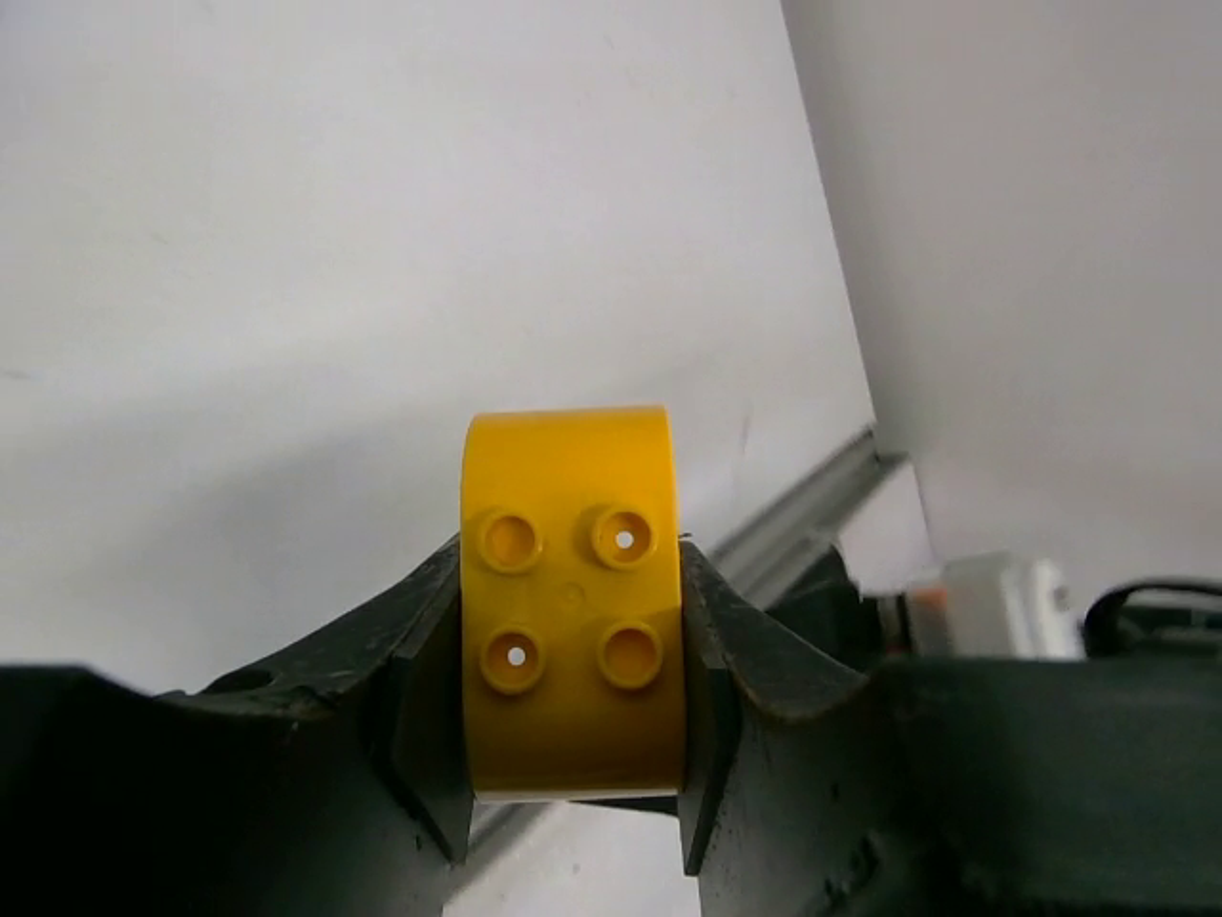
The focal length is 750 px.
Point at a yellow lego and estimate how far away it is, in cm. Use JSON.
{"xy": [569, 507], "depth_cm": 11.5}
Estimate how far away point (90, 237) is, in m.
0.29
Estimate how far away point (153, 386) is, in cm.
30.7
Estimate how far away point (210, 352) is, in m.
0.32
